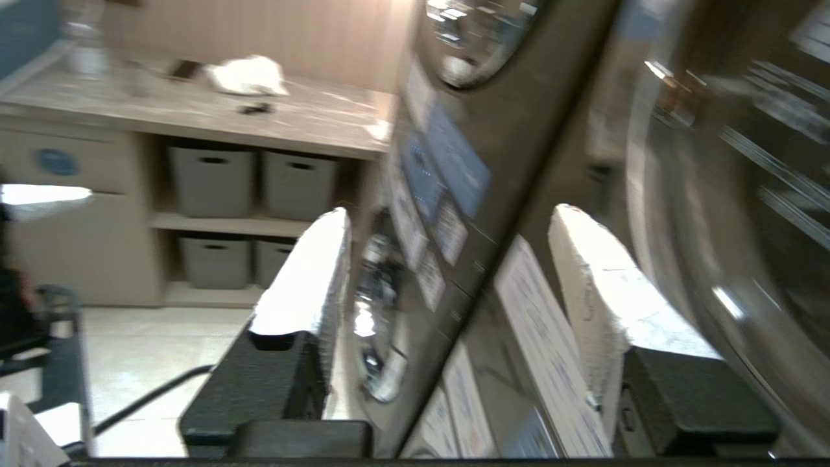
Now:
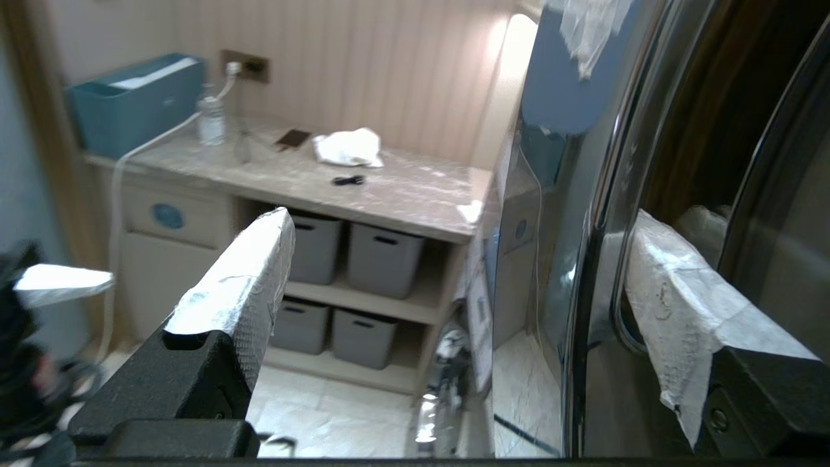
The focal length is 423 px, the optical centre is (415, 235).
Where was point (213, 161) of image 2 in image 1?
[99, 96]
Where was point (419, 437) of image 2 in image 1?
[357, 331]
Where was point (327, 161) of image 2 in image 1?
[229, 91]
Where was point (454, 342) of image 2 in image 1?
[381, 248]
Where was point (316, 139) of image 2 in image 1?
[207, 68]
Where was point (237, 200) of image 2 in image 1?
[138, 138]
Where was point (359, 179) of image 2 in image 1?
[267, 107]
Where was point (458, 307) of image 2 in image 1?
[378, 219]
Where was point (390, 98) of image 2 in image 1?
[284, 22]
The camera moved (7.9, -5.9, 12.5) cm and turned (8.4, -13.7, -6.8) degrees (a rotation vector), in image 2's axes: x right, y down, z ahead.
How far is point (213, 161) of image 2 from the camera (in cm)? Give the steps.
In image 1: (99, 96)
Lens distortion: small
With the camera's turn undone = (99, 96) rotated by (-8.4, 13.7, 6.8) degrees = (255, 150)
Disparity in x = 255 - 213 = 42 px
Pixels from centre = 255 - 415 = -160 px
Depth = (focal length · move right - pixels from centre · move ahead) / disparity = (423 · 7.9 - (-160) · 12.5) / 42 = (3341.7 - (-2000)) / 42 = 5341.7 / 42 = 127.2 cm
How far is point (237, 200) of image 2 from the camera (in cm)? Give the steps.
In image 1: (138, 138)
Lens distortion: small
With the camera's turn undone = (138, 138) rotated by (-8.4, 13.7, 6.8) degrees = (277, 186)
Disparity in x = 277 - 237 = 40 px
Pixels from centre = 277 - 415 = -138 px
Depth = (focal length · move right - pixels from centre · move ahead) / disparity = (423 · 7.9 - (-138) · 12.5) / 40 = (3341.7 - (-1725)) / 40 = 5066.7 / 40 = 126.7 cm
